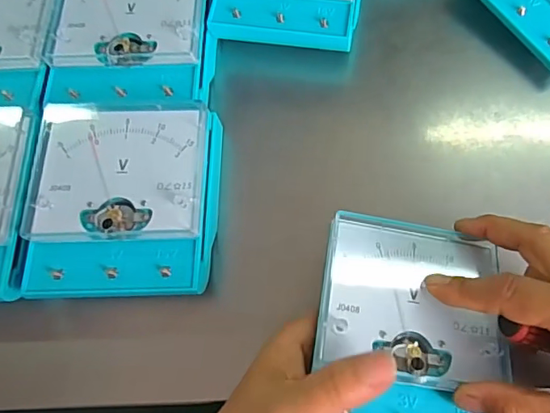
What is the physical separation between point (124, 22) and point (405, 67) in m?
0.20

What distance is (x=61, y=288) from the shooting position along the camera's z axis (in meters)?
0.30

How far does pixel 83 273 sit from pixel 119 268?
0.02 m

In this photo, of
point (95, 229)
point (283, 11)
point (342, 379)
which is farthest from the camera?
point (283, 11)

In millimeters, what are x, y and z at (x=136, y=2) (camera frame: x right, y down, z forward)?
(-92, -140, 344)

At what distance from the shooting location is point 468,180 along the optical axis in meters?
0.32

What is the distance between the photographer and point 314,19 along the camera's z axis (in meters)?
0.33

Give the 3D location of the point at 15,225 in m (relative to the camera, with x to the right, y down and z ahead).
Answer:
(-0.146, 0.009, 0.309)

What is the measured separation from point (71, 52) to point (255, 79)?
12.0 cm

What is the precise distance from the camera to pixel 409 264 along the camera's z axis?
0.27 metres

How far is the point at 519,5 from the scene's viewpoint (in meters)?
0.31

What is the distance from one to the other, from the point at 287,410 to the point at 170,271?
11.0 centimetres

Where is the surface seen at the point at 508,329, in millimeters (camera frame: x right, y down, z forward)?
(115, 60, 234)

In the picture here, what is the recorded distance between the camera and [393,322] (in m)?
0.26

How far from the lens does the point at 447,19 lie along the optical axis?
34.8 cm

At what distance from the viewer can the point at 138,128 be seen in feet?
1.03

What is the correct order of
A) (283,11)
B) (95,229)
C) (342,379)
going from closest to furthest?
(342,379) → (95,229) → (283,11)

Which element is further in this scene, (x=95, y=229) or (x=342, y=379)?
(x=95, y=229)

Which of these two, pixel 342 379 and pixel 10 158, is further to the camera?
pixel 10 158

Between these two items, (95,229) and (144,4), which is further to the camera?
(144,4)

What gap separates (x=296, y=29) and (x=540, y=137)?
0.18 metres

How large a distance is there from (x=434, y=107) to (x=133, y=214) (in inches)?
8.23

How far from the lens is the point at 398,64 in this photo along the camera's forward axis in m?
0.34
